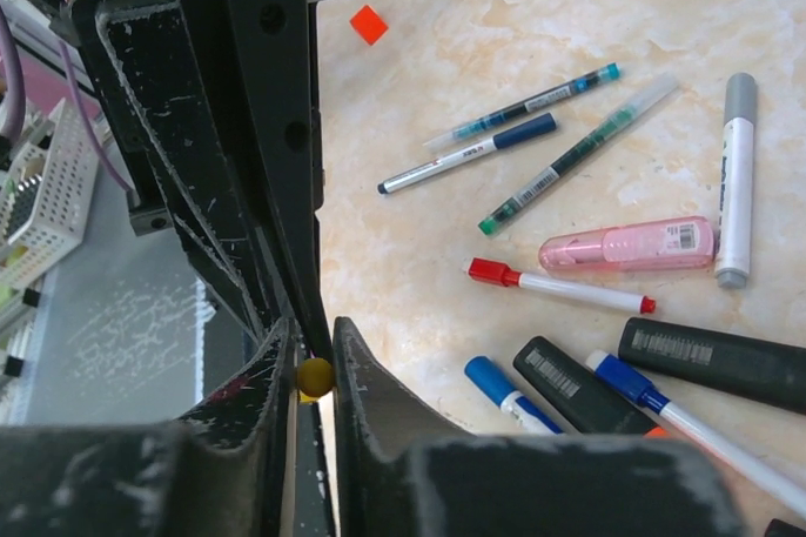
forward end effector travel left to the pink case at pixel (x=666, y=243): 9.1 centimetres
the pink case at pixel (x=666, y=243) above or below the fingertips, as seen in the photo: Above
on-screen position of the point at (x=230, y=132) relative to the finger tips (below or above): Above
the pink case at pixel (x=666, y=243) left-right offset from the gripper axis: Right: 17.5 centimetres
